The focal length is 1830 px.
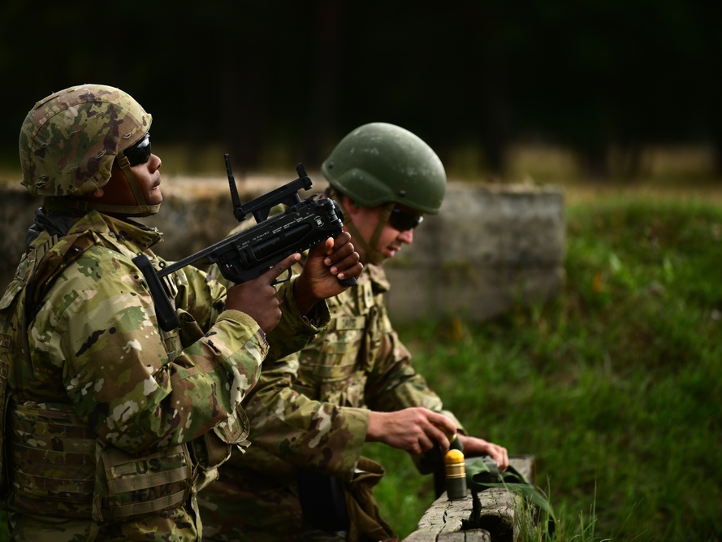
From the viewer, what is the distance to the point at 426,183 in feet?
25.6

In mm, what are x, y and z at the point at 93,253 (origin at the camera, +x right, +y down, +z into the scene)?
(-716, -46, 4894)

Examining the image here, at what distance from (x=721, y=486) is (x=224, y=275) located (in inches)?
256

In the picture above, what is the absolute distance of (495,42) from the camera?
34735 millimetres

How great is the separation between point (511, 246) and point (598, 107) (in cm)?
2370

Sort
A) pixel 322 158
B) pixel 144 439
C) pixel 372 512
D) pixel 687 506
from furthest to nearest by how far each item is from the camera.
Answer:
1. pixel 322 158
2. pixel 687 506
3. pixel 372 512
4. pixel 144 439

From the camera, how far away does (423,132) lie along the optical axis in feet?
155

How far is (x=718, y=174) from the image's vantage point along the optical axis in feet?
105

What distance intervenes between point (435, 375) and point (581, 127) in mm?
26022

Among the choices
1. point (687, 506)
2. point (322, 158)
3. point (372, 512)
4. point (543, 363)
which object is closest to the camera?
point (372, 512)

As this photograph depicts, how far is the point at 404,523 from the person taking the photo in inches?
385

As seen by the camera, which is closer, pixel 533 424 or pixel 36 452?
pixel 36 452

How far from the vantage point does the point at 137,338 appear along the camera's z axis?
468 cm

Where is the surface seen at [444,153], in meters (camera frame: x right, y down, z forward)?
(2.15, -3.01, 47.11)

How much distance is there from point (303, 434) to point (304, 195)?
635cm

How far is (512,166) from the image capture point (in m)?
40.2

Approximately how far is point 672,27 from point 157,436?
2787cm

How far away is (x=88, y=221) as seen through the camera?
5089 mm

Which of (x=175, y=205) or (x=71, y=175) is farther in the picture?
(x=175, y=205)

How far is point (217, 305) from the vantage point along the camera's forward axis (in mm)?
6017

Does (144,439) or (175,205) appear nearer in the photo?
(144,439)

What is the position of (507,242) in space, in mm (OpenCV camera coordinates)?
(1089, -212, 13632)

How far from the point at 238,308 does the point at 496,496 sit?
6.61 feet
